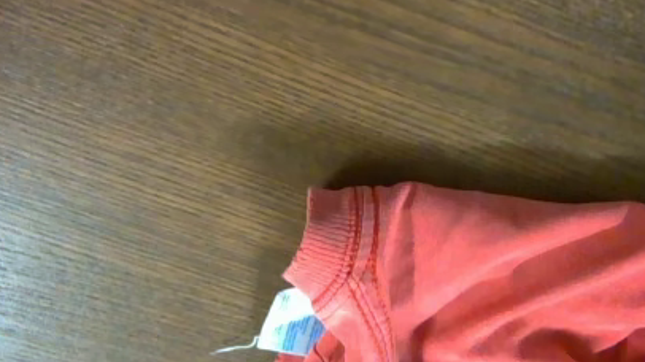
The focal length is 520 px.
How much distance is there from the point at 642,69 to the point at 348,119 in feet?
0.359

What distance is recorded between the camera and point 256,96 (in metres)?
0.184

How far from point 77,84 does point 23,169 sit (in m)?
0.036

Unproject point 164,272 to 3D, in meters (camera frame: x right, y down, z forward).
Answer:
(-0.059, 0.034, 0.195)

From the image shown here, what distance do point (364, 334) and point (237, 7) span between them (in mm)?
117

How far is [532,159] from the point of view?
0.188 m

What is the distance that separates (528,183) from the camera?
7.47 inches

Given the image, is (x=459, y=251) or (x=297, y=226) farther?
(x=297, y=226)

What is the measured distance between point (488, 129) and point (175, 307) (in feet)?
0.442

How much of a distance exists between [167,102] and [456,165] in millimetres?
105

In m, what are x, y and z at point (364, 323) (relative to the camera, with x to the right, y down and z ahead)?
(0.014, 0.048, 0.170)

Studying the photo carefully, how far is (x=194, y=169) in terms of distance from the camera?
0.617ft

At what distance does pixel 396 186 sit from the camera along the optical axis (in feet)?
0.568

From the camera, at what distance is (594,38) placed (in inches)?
7.11

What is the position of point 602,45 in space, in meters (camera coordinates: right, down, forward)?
(0.101, -0.049, 0.181)

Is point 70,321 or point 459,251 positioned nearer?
point 459,251

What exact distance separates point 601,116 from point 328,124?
0.101m

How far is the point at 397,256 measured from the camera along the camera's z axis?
0.171m

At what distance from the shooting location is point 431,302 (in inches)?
6.82

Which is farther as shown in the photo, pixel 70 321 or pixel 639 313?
pixel 70 321

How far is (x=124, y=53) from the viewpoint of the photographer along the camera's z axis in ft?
0.594
